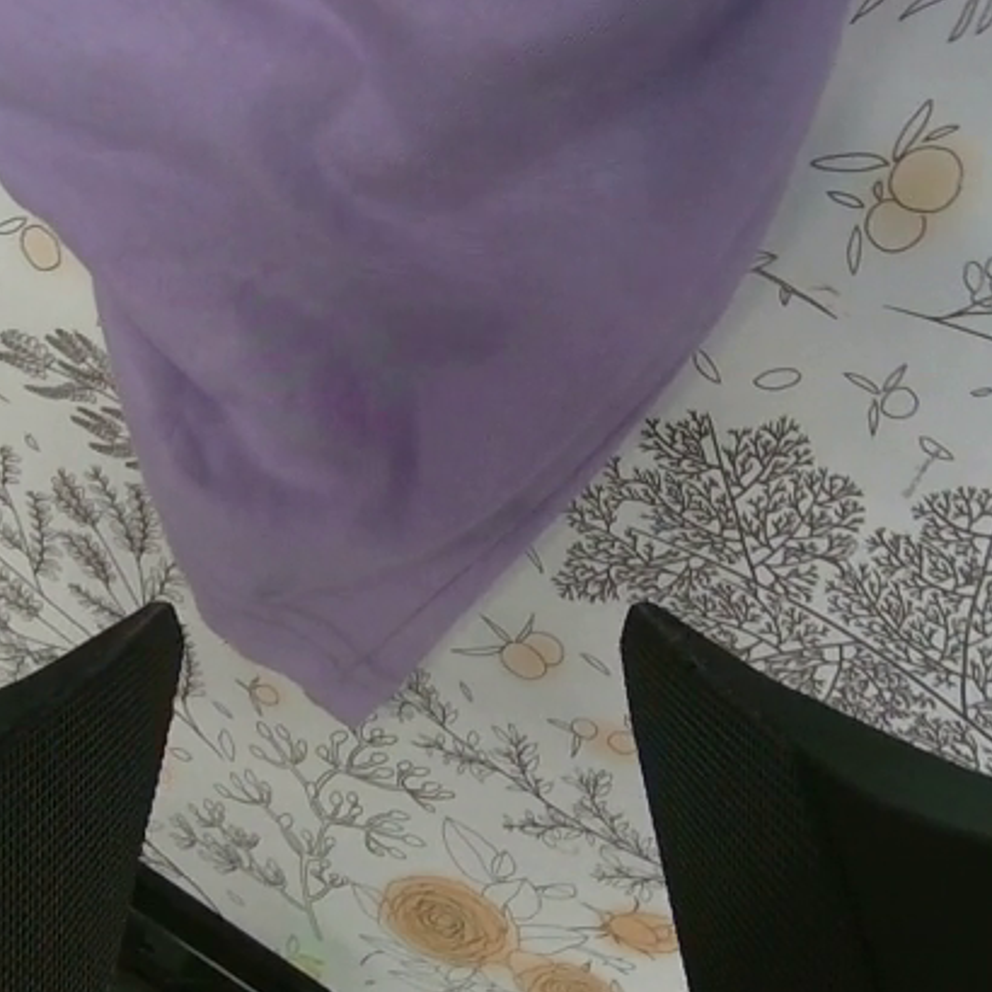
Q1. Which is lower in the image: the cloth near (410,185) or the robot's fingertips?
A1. The robot's fingertips are lower in the image.

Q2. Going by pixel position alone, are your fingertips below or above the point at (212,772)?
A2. The fingertips appear above the point at (212,772) in the image.

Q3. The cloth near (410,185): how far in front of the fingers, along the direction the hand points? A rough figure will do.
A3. About 6cm, forward only.

